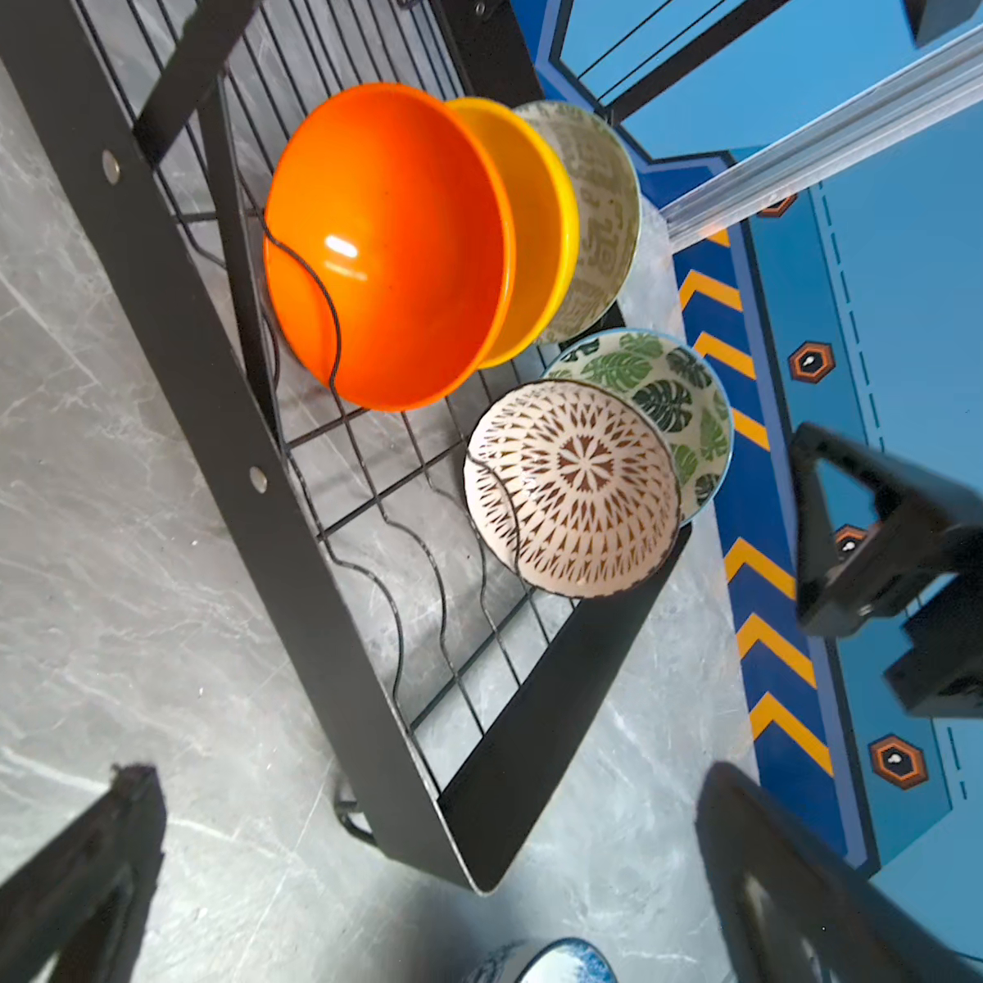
1. Are my fingertips within 9 cm of the dish rack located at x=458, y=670?
(a) No
(b) Yes
a
2. Which gripper-frame move puts the fingers right at the orange bowl located at x=387, y=206?
(a) right by 2 cm / up by 8 cm / forward by 19 cm
(b) right by 2 cm / down by 8 cm / forward by 19 cm
(c) left by 2 cm / up by 8 cm / forward by 19 cm
(d) left by 2 cm / down by 8 cm / forward by 19 cm
c
3. Still short of the lattice-patterned bowl located at x=573, y=486 after the jaws advance 9.1 cm straight ahead?
(a) No
(b) Yes
b
4. Check whether the end effector's approach axis comes within 5.1 cm of the lattice-patterned bowl located at x=573, y=486.
(a) Yes
(b) No
b
